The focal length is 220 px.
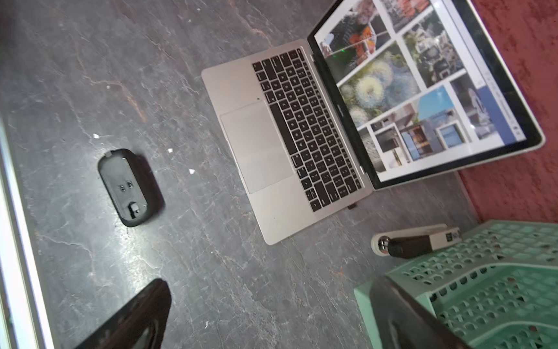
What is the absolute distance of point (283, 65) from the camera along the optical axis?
1.332 feet

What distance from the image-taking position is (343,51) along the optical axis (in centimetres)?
37.5

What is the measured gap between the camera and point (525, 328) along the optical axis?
0.402m

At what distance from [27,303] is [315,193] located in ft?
1.455

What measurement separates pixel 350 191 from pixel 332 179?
0.038 meters

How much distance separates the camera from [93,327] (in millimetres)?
302

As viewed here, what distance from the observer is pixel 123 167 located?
0.311m

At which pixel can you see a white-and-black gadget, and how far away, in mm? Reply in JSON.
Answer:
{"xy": [414, 241], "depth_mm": 352}

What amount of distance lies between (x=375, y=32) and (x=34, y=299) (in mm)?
609

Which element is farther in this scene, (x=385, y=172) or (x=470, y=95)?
(x=385, y=172)

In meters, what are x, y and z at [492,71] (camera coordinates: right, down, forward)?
(0.242, -0.110, 0.256)

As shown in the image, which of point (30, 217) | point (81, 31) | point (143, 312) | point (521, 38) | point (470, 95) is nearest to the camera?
point (143, 312)

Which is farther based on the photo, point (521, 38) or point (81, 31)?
point (81, 31)

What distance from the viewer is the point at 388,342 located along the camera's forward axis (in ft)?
0.287

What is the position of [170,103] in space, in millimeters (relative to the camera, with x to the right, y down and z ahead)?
(-189, -115, 364)

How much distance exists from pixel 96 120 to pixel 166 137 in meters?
0.111

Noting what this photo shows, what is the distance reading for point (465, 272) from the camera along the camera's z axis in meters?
0.325

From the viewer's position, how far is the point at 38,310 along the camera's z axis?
29.1 centimetres

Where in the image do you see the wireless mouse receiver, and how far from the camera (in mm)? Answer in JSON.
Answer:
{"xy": [351, 207], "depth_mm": 396}
